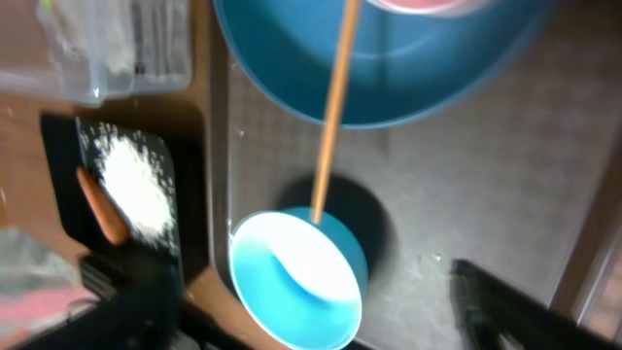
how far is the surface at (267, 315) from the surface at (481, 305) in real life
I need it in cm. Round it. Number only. 23
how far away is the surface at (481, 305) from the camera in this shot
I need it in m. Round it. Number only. 0.09
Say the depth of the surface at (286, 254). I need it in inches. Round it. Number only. 12
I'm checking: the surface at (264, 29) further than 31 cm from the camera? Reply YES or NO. NO
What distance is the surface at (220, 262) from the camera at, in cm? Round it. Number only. 34
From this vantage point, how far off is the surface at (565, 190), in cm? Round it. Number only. 18
